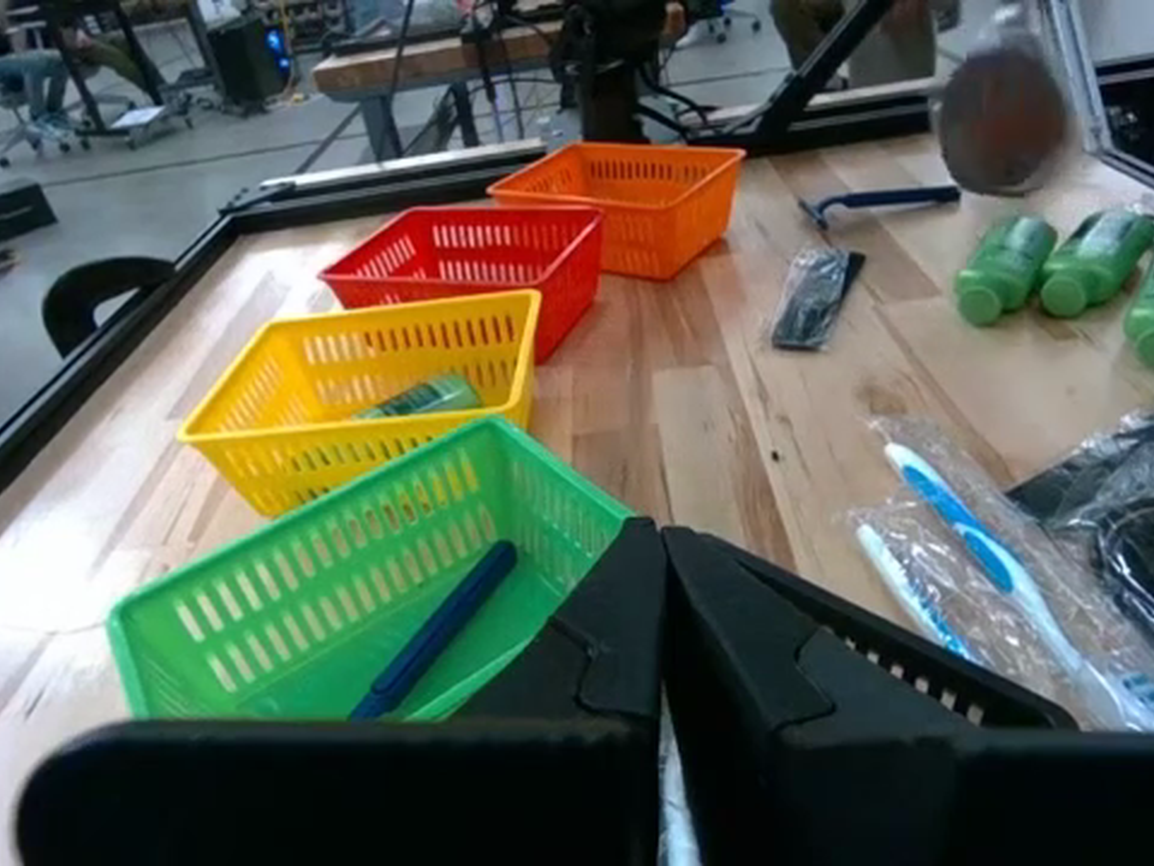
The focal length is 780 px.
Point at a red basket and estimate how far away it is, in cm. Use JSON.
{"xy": [445, 251], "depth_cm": 63.6}
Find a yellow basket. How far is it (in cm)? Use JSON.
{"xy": [323, 364], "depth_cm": 49.2}
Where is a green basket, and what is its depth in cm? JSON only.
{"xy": [263, 636], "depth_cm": 31.4}
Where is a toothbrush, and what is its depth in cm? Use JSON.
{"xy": [1128, 701], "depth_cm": 25.2}
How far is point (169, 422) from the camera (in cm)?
52.6
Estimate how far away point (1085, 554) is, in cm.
30.3
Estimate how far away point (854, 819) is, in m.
0.05
